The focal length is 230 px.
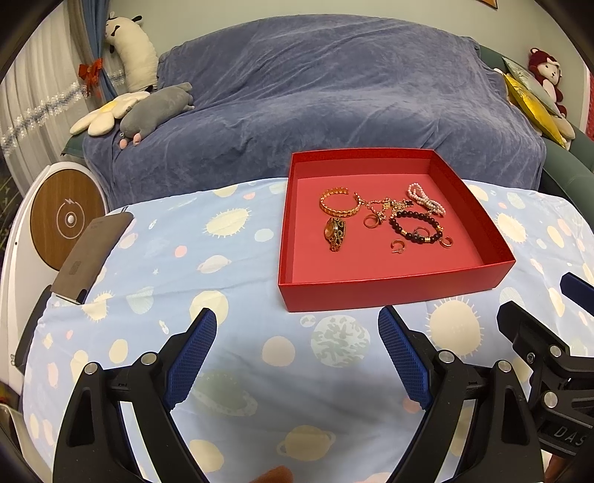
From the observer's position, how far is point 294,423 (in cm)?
14.5

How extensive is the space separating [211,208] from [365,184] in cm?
24.4

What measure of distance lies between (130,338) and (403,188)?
1.409 feet

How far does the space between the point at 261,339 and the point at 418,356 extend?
0.158m

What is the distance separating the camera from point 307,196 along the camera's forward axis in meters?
0.334

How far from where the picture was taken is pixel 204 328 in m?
0.091

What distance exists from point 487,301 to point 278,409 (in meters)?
0.239

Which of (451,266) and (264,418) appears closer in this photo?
(264,418)

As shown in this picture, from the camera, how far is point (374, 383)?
15.9 cm

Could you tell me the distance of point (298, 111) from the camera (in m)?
0.678

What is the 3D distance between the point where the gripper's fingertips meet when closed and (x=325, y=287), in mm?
54

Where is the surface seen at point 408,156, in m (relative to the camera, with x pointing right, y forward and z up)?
(0.181, 0.326, 0.152)

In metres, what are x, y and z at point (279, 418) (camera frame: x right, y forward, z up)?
(-0.015, 0.149, -0.136)

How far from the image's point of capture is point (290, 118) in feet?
2.214

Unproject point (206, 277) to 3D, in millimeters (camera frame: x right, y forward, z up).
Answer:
(-107, 253, -32)

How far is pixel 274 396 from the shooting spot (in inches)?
6.37

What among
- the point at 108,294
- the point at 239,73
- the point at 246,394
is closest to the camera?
the point at 246,394

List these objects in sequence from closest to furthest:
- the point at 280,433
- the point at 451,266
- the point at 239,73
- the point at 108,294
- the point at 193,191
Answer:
the point at 280,433 < the point at 451,266 < the point at 108,294 < the point at 193,191 < the point at 239,73

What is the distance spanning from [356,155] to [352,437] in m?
0.360

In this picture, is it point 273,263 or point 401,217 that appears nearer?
point 273,263

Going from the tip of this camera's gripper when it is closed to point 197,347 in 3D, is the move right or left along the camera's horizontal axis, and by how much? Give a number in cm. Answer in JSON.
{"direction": "left", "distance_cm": 4.1}

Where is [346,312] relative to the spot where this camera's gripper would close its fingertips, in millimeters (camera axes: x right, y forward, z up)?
(46, 77, -24)

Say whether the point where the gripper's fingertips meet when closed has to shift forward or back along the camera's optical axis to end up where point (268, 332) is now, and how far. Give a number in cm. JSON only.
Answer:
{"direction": "forward", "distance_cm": 7.3}

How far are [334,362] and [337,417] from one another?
49 mm

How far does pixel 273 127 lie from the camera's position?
2.248 ft

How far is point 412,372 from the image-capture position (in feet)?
0.224

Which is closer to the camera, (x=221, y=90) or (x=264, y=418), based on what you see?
(x=264, y=418)
